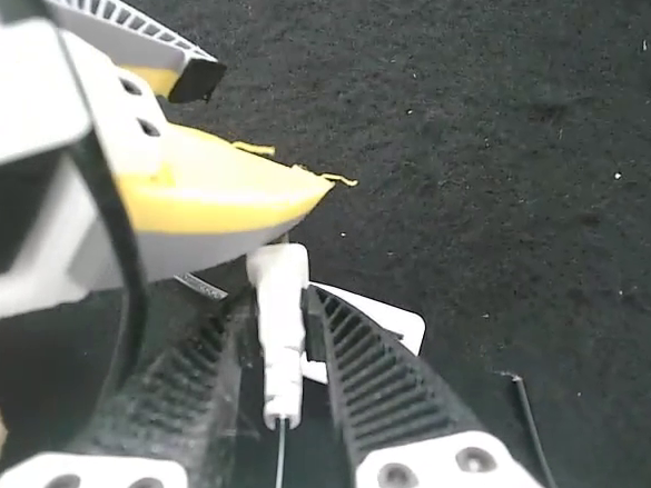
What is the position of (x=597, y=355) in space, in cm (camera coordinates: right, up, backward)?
(9.6, -3.9, -18.1)

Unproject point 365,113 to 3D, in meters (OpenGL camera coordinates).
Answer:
(0.016, 0.052, -0.200)

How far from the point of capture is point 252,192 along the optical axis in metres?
0.095

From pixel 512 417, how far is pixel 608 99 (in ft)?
0.432

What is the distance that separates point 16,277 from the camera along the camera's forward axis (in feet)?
0.223

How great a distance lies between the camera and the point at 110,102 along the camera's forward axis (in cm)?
7.3

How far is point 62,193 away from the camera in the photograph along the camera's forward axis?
6.2cm

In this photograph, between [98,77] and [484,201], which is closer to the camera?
[98,77]

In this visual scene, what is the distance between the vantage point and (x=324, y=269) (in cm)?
18.6

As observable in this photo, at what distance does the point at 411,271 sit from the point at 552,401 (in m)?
0.065

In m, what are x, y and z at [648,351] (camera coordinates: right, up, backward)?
(0.114, -0.038, -0.182)

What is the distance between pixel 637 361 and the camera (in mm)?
181

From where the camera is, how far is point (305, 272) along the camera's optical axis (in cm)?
13.0

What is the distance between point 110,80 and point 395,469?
2.84 inches

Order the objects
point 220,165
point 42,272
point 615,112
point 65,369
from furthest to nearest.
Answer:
point 615,112 → point 65,369 → point 220,165 → point 42,272

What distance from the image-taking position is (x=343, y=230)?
18.9 centimetres

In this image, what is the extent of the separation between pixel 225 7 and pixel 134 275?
16.7cm

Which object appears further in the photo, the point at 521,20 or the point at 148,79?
the point at 521,20

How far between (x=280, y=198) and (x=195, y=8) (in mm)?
146

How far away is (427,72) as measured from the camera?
20.6cm

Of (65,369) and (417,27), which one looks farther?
(417,27)

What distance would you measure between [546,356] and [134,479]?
15.1 cm

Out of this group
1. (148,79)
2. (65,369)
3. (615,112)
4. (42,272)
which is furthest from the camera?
(615,112)
